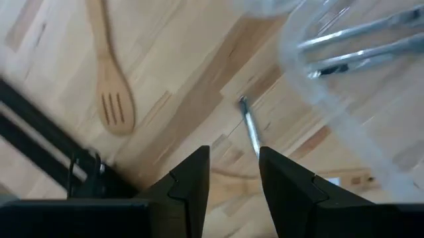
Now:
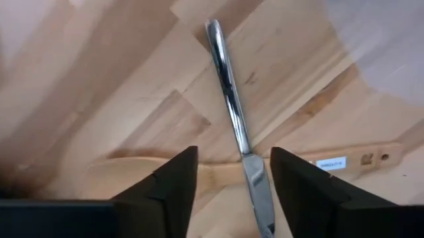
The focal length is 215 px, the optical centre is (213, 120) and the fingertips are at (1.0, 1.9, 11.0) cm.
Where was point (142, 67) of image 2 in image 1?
[205, 121]
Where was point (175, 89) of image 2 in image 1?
[223, 133]
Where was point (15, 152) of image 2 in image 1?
[137, 166]
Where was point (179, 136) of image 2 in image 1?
[225, 160]
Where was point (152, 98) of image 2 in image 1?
[210, 138]
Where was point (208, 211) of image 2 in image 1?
[243, 211]
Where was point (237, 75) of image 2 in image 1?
[259, 125]
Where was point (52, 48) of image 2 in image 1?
[160, 114]
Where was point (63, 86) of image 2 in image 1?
[163, 132]
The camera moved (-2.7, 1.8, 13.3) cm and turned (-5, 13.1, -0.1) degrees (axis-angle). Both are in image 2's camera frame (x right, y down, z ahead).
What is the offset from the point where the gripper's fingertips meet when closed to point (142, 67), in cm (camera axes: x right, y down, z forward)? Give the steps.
Match in image 1: (205, 121)
Lens distortion: small
With the camera's turn undone = (205, 121) rotated by (5, -13.1, 0.1) degrees = (154, 102)
Parallax in y = 102 − 67 = 35 px
Pixels from centre = 102 − 120 = -18 px
Depth = (focal length × move down − pixels from centre × move ahead) / parallax = (215 × 1.8 − (-18) × 13.3) / 35 = (387 − (-239.4)) / 35 = 626.4 / 35 = 17.9 cm
Right of the camera = (x − centre x) × depth / focal length = (142 − 213) × 17.9 / 215 = -5.9 cm
Down from the camera = (y − centre y) × depth / focal length = (67 − 120) × 17.9 / 215 = -4.4 cm
From the fingertips = (right, down, depth) − fingertips = (-5.9, -4.4, 17.9) − (1.0, 1.9, 11.0) = (-6.9, -6.3, 6.9) cm
Is that point where the fingertips would close? no
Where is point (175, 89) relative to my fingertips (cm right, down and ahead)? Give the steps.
Match in image 1: (223, 133)
Lens distortion: small
With the camera's turn undone = (223, 133) rotated by (5, -13.1, 0.1) degrees = (173, 114)
Parallax in y = 114 − 89 = 25 px
Pixels from centre = 114 − 120 = -6 px
Depth = (focal length × move down − pixels from centre × move ahead) / parallax = (215 × 1.8 − (-6) × 13.3) / 25 = (387 − (-79.8)) / 25 = 466.8 / 25 = 18.7 cm
Right of the camera = (x − centre x) × depth / focal length = (175 − 213) × 18.7 / 215 = -3.3 cm
Down from the camera = (y − centre y) × depth / focal length = (89 − 120) × 18.7 / 215 = -2.7 cm
From the fingertips = (right, down, depth) − fingertips = (-3.3, -2.7, 18.7) − (1.0, 1.9, 11.0) = (-4.3, -4.6, 7.7) cm
Is that point where the fingertips would close? no
